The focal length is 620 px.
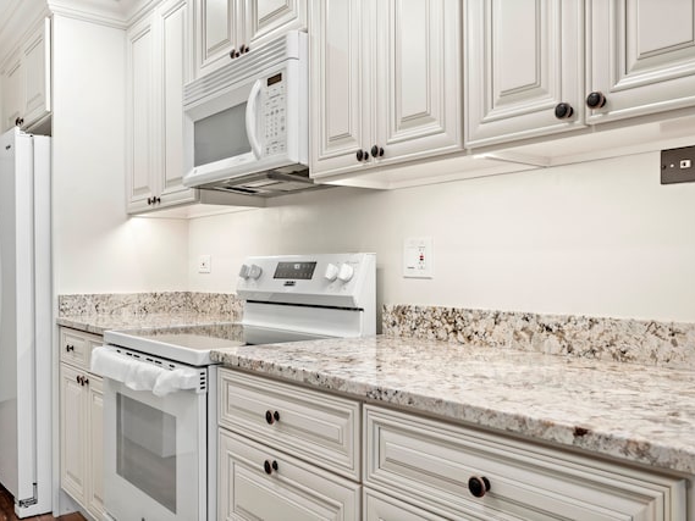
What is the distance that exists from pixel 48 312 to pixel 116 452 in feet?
3.13

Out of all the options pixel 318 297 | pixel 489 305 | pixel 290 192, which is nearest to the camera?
pixel 489 305

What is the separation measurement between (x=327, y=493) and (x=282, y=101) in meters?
1.16

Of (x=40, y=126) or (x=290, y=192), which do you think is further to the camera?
(x=40, y=126)

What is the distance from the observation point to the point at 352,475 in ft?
4.07

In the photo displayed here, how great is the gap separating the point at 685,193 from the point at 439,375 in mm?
674

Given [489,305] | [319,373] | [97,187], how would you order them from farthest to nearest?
1. [97,187]
2. [489,305]
3. [319,373]

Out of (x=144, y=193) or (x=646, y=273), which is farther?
(x=144, y=193)

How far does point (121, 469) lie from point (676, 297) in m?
1.81

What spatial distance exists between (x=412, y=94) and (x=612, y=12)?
52cm

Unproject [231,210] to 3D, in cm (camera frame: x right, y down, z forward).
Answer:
(-54, -23, 285)

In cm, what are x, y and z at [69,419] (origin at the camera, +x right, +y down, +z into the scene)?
(-122, 69, 270)

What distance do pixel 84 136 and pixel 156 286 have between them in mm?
801

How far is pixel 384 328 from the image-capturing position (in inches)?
80.1

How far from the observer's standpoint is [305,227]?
2459mm

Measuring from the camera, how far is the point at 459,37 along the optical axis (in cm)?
143

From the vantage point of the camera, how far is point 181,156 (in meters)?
2.59

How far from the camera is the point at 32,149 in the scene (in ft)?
9.16

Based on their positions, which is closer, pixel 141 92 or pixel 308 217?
pixel 308 217

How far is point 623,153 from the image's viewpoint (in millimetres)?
1442

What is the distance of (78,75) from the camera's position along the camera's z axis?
291cm

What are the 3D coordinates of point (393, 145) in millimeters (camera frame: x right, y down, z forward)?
(120, -297, 1601)

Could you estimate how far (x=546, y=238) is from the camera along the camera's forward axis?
63.8 inches
